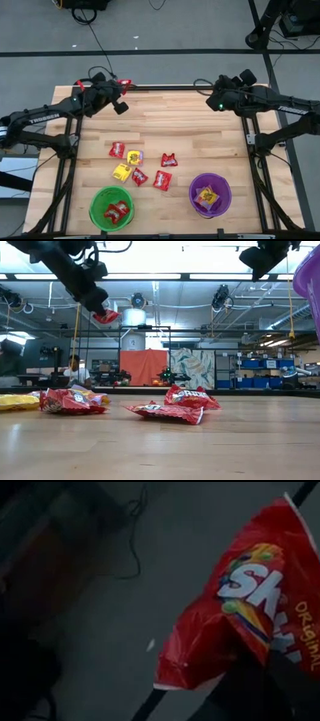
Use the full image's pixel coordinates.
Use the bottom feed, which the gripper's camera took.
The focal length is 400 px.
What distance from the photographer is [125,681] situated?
6.147 feet

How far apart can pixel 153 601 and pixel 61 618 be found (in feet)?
2.53

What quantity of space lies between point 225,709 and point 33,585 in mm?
2815

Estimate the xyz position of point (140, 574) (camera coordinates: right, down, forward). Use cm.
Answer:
(-10.0, -15.0, 227.2)

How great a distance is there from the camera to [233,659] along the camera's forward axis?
10.5 centimetres

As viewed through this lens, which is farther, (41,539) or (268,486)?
(41,539)

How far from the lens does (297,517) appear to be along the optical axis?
111mm

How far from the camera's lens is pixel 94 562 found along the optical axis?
2.70m

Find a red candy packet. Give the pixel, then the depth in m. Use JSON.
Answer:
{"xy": [261, 611], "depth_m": 0.100}

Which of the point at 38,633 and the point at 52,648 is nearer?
the point at 52,648

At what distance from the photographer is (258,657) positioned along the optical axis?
9.3 centimetres

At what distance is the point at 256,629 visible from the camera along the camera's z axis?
3.84 inches

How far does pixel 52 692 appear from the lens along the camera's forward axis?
220.5 cm

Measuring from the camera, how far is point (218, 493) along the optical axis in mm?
2219

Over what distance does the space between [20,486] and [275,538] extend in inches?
107.98

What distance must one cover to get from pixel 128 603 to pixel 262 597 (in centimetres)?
210.0

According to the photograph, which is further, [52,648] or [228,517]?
[52,648]

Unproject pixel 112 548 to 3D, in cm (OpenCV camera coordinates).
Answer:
(-29.4, -34.6, 265.5)
